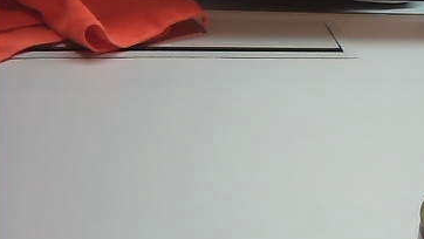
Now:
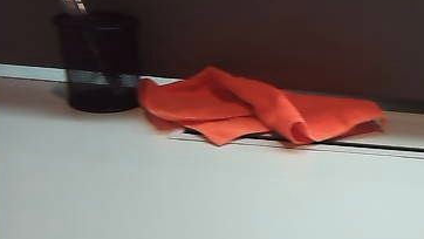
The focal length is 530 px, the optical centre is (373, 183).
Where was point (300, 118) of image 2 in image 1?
[95, 21]
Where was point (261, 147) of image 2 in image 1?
[54, 59]
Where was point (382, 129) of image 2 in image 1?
[205, 29]
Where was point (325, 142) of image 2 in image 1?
[133, 48]
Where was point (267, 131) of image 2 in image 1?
[61, 41]
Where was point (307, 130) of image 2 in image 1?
[107, 35]
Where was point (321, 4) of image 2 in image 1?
out of view
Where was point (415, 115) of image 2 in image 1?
[244, 13]
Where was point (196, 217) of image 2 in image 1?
out of view
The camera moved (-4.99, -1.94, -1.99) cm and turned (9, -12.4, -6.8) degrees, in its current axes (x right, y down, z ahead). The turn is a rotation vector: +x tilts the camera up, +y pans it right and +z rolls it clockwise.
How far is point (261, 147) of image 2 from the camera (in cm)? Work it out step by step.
Same point in image 1: (54, 59)
Lens distortion: small
Corrected for the turn = (54, 59) rotated by (-9, 12.4, 6.8) degrees = (210, 126)
Shift in x = 210 − 261 = -51 px
Pixels from centre = 210 − 373 = -163 px
Depth = (focal length × move right − pixels from centre × move ahead) ÷ shift = (530 × (-4.99) − (-163) × (-1.99)) ÷ (-51) = (-2644.7 − 324.37) ÷ (-51) = -2969.07 ÷ (-51) = 58.2 cm
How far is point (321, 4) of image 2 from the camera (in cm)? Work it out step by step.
Same point in image 1: out of view, so can't triangulate
Depth ≈ 66.2 cm
